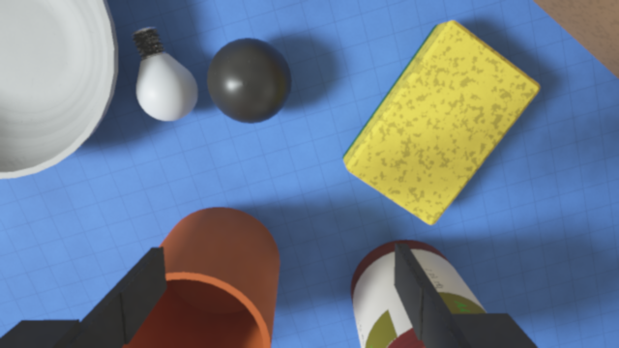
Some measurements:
Input: Now find how far the sponge at (439, 121) is from the mug at (222, 262). Answer in mm. Answer in a sentence.
Output: The direct distance between the mug at (222, 262) and the sponge at (439, 121) works out to 128mm.
Input: What's the z-distance of the mug at (222, 262) from the camera in mm? Answer in a sentence.
Output: The camera sees the mug at (222, 262) at a depth of 198mm.
Input: Where along the depth axis is the sponge at (439, 121), counting from the camera in mm? Answer in a sentence.
Output: From where the picture was taken, the sponge at (439, 121) is about 227mm away.
Input: camera to the ball at (249, 80) distance pls
Answer in mm. Answer in a sentence.
Output: The photo places the ball at (249, 80) at a depth of 205mm.
Input: What's the z-distance of the bulb at (162, 79) from the camera in mm? Answer in a sentence.
Output: Seen from the camera, the bulb at (162, 79) lies at a depth of 218mm.
Input: Calculate the distance from the bulb at (162, 79) to the ball at (249, 80). Answer in mm. Answer in a sentence.
Output: A straight line from the bulb at (162, 79) to the ball at (249, 80) would be 46mm long.
Input: Range to the spot at (145, 38) in mm? Answer in a sentence.
Output: The spot at (145, 38) is at a depth of 220mm.
